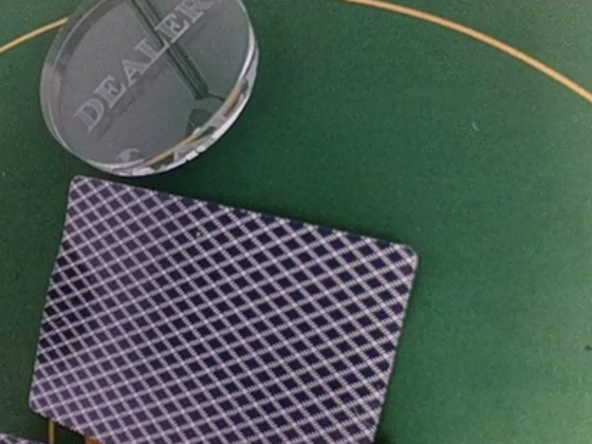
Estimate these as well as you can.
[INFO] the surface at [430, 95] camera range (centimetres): 11.3
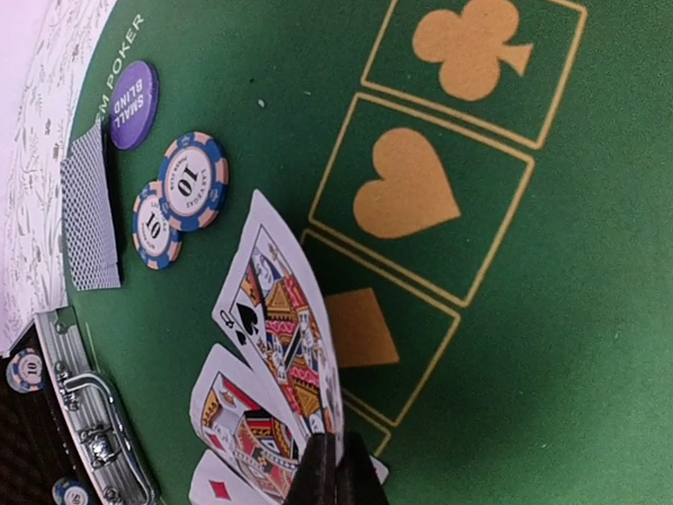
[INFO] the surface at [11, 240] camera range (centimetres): 35.1
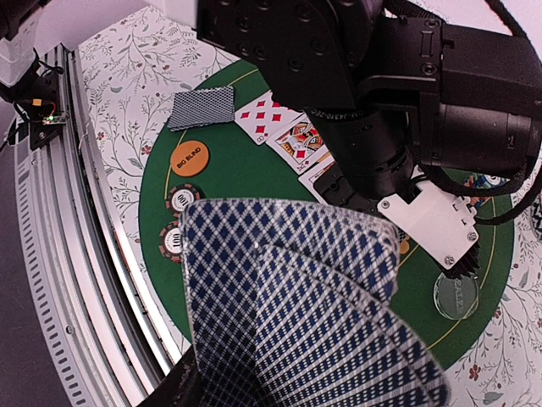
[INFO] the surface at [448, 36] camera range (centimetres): 9.7
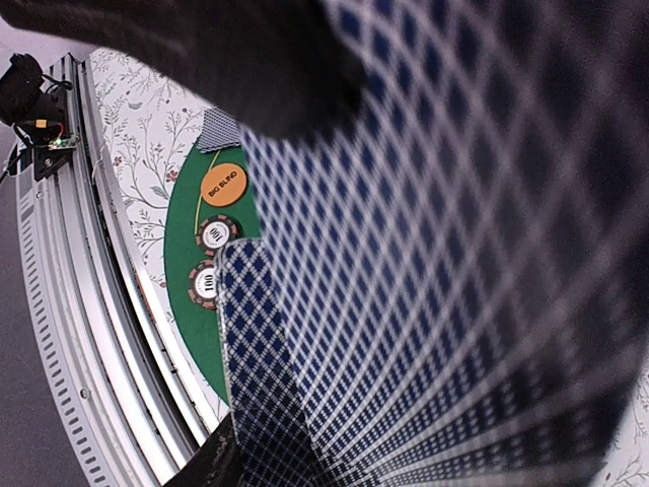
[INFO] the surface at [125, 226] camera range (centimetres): 33.1
